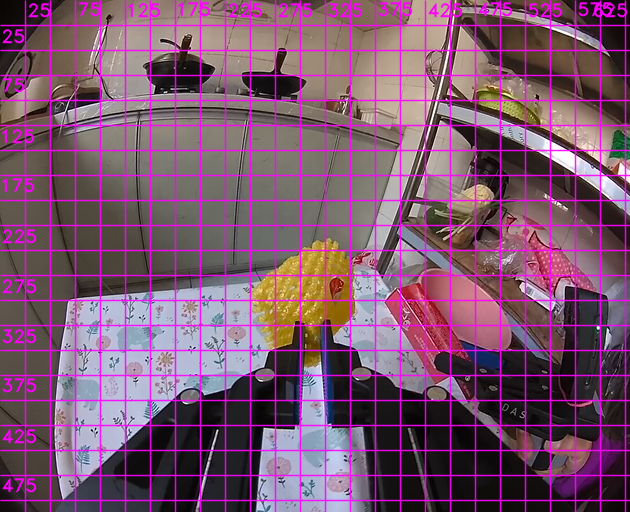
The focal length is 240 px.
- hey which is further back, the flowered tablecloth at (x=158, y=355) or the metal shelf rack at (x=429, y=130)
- The metal shelf rack lies farther out.
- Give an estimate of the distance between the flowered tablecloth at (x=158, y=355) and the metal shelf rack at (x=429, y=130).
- It's about 0.767 m.
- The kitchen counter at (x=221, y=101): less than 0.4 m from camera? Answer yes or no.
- No
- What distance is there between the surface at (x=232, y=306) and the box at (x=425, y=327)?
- I'd say 0.238 m.
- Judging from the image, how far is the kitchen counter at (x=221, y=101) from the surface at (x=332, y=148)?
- Best guess: 0.510 m.
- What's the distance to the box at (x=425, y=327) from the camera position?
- About 0.208 m.
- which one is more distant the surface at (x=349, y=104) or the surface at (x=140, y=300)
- the surface at (x=349, y=104)
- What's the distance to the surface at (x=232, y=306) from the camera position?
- Roughly 0.312 m.
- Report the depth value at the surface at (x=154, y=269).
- Approximately 0.878 m.
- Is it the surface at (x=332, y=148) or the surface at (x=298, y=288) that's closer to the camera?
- The surface at (x=298, y=288), it seems.
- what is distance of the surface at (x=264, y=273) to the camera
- Somewhere near 1.165 m.
